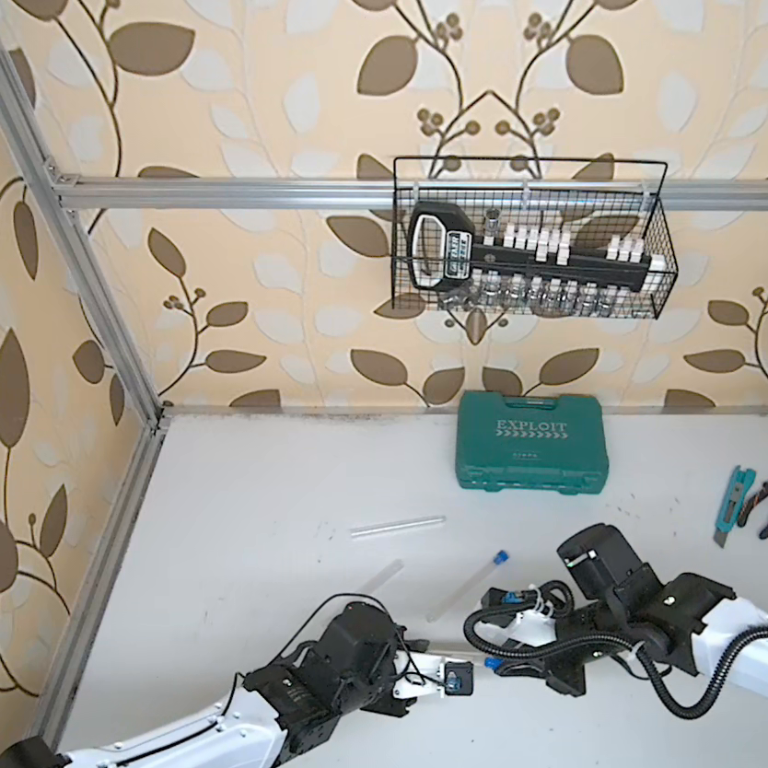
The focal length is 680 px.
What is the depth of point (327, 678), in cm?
65.3
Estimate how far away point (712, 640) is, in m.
0.569
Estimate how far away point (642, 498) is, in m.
1.108
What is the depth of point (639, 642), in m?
0.603
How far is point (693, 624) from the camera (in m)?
0.580
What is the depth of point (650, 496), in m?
1.110
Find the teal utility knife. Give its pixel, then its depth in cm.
(738, 484), 111.2 cm
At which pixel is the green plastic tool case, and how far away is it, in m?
(569, 454), 1.110 m
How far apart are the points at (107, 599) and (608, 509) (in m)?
0.782
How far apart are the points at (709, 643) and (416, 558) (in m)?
0.531
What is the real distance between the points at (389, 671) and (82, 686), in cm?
47.1
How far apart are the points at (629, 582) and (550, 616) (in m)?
0.093
